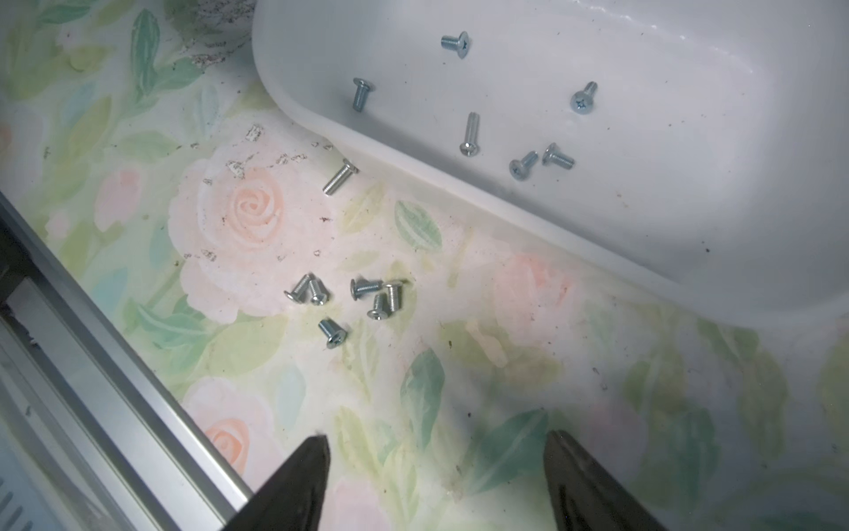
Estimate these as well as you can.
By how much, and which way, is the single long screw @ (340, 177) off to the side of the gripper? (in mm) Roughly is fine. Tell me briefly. 54mm left.
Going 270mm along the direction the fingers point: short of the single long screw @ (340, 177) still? no
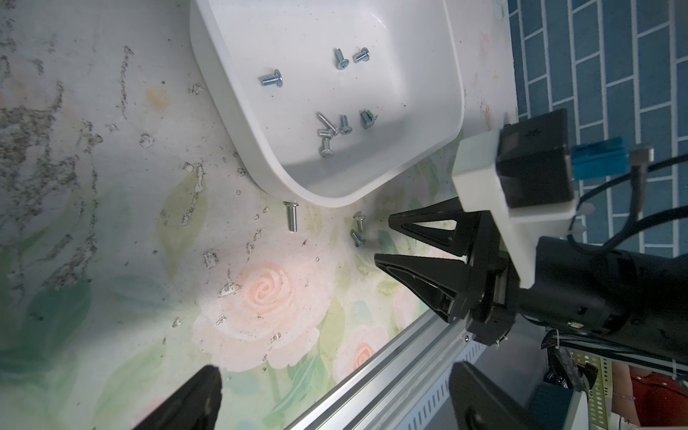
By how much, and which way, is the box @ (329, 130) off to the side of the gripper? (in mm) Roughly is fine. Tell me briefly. 6mm left.
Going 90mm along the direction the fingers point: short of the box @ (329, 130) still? yes
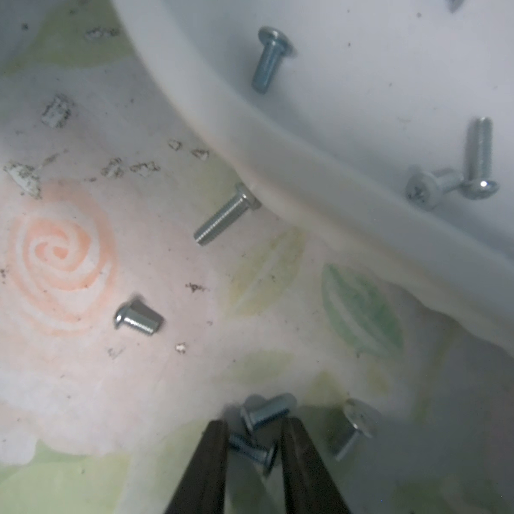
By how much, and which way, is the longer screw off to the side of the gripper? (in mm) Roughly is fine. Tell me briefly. 7mm left.
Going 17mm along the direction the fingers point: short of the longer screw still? yes
